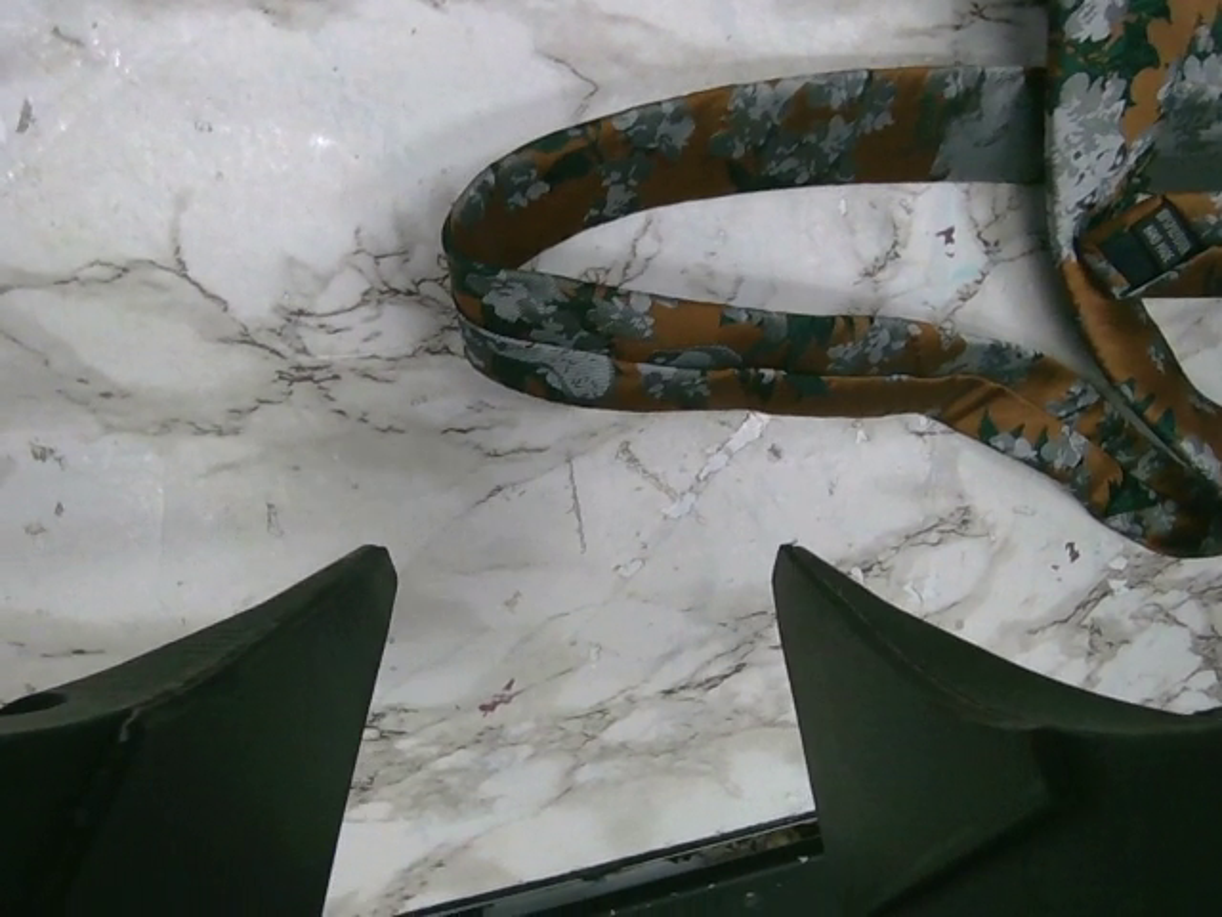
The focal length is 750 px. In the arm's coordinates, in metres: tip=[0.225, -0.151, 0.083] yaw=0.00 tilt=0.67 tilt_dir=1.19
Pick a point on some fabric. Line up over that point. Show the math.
Fabric: at (1117, 125)
Spot straight below the gripper: (523, 471)
Gap right in the picture ~ 0.164 m
Gap up in the picture ~ 0.096 m
Picture right, in the arm's axes = (cos(yaw), sin(yaw)) = (cos(0.00), sin(0.00)) = (1.000, 0.000)
Picture up, in the arm's axes = (-sin(yaw), cos(yaw)) = (0.000, 1.000)
Move = gap right * picture right + gap up * picture up = 0.164 * (1.000, 0.000) + 0.096 * (0.000, 1.000) = (0.164, 0.096) m
Target = tip + move = (0.225, -0.151) + (0.164, 0.096) = (0.389, -0.055) m
Distance to move = sqrt(0.164**2 + 0.096**2) = 0.190 m
Lined up before moving (within 0.02 m)? 0.190 >= 0.02, so no
